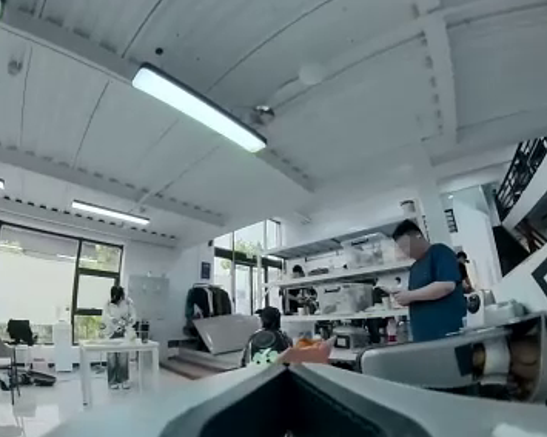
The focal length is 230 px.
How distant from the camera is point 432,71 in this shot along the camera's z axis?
1643mm

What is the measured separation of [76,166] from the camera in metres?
2.60

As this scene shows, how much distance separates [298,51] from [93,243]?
204.16 inches

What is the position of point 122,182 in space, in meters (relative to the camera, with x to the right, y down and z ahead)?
(-2.194, -0.570, 3.094)

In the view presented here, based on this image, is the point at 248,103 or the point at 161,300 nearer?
the point at 248,103

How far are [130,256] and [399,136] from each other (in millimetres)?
5412

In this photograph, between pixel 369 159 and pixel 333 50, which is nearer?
pixel 333 50

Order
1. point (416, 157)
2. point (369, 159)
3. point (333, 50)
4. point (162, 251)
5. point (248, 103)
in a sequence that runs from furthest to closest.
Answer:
point (162, 251), point (369, 159), point (416, 157), point (248, 103), point (333, 50)

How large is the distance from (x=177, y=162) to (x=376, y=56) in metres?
2.42

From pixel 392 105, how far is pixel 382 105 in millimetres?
100

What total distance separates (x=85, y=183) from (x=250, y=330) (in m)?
4.15

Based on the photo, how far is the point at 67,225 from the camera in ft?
12.67

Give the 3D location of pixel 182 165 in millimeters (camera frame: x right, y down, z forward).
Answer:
(-1163, -697, 2896)

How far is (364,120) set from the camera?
90.03 inches

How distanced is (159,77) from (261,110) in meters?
0.75

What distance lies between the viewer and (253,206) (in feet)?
13.21

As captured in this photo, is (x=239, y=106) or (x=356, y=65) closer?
(x=356, y=65)

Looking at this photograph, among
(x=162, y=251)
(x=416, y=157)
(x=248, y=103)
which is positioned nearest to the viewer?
(x=248, y=103)

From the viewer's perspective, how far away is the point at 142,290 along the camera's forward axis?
4260 mm

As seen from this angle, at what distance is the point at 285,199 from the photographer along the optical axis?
3632 mm

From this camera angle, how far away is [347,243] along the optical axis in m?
2.24

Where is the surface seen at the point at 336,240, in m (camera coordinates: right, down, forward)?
(0.714, 0.246, 2.559)

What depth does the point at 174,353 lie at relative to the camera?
442.1 cm
